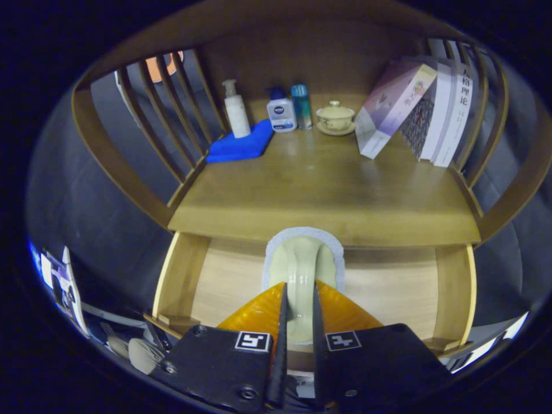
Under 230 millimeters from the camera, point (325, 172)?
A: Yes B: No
B
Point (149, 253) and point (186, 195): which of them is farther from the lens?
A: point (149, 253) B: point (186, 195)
A
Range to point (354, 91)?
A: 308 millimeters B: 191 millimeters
A
